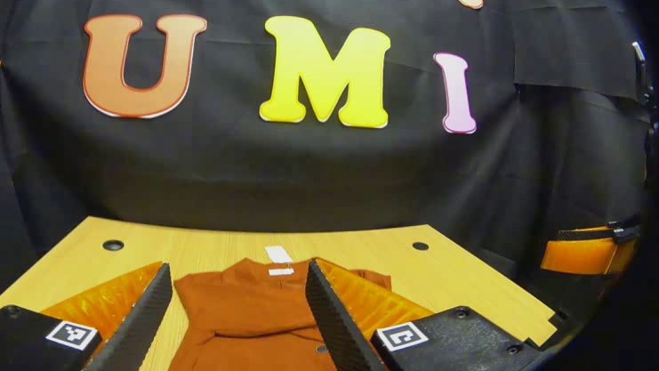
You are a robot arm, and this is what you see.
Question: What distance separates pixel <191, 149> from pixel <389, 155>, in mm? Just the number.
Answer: 540

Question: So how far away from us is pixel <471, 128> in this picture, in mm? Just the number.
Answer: 912

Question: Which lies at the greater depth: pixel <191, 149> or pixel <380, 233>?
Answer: pixel <380, 233>

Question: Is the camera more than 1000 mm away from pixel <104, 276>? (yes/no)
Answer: No

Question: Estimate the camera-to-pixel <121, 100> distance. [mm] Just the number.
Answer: 502

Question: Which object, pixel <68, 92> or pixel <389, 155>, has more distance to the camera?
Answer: pixel <389, 155>

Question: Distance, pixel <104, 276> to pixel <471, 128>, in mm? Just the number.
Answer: 1187

